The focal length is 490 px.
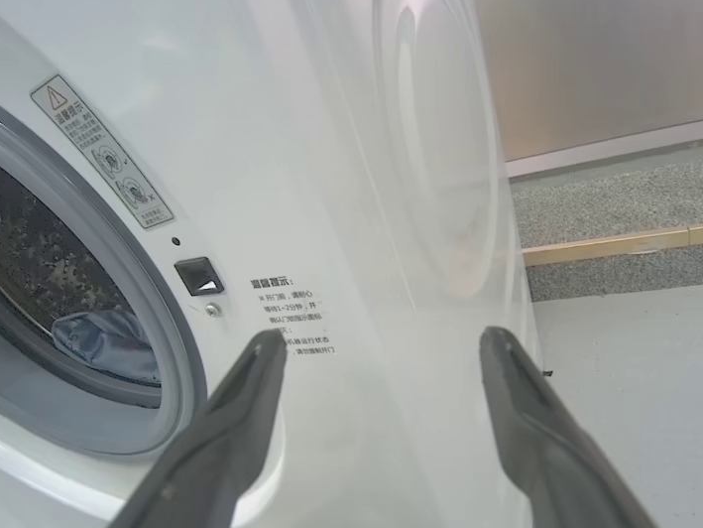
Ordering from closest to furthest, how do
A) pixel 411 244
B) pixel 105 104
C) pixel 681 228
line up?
pixel 105 104
pixel 411 244
pixel 681 228

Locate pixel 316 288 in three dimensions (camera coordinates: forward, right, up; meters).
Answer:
(0.226, -0.016, -0.011)

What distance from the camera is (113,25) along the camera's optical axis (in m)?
0.192

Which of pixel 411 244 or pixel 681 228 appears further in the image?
pixel 681 228

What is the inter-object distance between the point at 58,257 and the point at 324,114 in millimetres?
405

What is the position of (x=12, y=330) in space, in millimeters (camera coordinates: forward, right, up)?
(490, -330, -65)

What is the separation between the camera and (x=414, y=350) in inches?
10.85

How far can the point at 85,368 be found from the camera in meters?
0.507

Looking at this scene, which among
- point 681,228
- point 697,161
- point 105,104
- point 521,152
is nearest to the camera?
point 105,104

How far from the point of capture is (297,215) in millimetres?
209

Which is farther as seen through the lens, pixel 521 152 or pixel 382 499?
pixel 521 152

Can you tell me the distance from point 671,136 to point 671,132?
1.6cm

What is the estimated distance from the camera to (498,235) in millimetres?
510

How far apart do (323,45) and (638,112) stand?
1.030 metres

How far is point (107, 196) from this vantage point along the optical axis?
26.7 cm

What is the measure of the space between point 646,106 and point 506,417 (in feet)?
3.749

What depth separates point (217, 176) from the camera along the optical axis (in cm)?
21.2

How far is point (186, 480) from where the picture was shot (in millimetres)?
71

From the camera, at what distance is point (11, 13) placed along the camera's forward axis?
20.5 cm

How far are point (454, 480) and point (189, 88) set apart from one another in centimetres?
27.4

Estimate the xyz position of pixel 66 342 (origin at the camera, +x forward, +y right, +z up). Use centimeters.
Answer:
(50.6, -28.7, -8.0)

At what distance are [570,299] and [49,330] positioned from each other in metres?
0.796

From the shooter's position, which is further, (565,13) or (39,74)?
(565,13)
